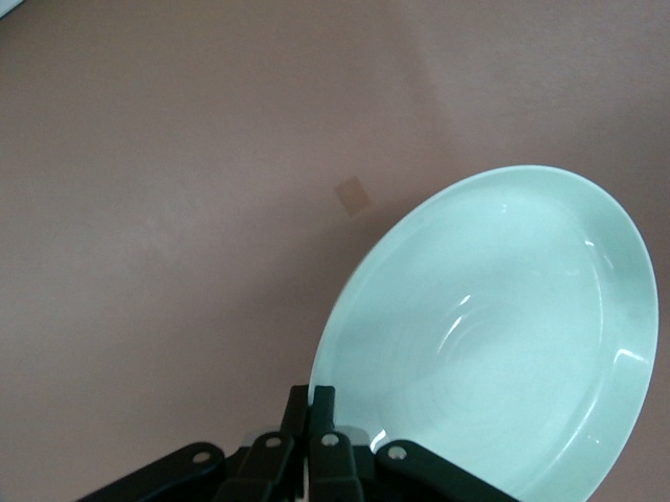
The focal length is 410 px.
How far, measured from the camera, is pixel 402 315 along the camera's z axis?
0.159 metres

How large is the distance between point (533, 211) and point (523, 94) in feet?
0.651

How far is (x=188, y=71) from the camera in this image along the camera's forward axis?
0.361m

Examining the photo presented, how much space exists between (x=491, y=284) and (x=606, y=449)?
10.8 cm

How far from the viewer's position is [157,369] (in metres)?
0.464

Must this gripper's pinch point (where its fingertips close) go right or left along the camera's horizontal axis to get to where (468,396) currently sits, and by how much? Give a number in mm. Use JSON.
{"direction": "right", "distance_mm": 67}

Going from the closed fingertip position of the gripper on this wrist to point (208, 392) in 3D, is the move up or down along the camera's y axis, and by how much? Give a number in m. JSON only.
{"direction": "down", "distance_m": 0.093}

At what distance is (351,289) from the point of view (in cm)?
14.8

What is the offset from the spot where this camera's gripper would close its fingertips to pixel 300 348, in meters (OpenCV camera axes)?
(-0.028, 0.034, 0.253)

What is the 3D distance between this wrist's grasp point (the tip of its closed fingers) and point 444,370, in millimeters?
57

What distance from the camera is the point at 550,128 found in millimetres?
316

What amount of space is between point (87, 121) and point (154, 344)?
243mm

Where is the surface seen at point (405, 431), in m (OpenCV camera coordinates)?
(0.029, 0.075, 0.172)

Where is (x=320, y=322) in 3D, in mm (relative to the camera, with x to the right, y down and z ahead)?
(-17, 67, 404)

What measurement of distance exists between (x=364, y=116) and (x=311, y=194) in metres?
0.082

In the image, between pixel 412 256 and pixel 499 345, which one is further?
pixel 499 345

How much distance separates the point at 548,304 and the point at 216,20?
0.341 metres

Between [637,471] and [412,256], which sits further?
[637,471]

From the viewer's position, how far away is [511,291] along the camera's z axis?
0.169 metres

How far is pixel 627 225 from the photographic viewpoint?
168mm

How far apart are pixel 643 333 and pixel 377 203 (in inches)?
8.65

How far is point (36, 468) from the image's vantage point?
0.556 metres

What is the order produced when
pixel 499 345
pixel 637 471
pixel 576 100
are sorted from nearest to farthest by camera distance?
pixel 499 345
pixel 576 100
pixel 637 471

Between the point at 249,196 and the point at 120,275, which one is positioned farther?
the point at 120,275

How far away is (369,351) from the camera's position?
0.522 feet

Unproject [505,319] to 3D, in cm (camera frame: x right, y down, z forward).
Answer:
(7.1, 2.7, 17.2)

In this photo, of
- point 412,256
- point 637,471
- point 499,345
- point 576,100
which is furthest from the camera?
point 637,471
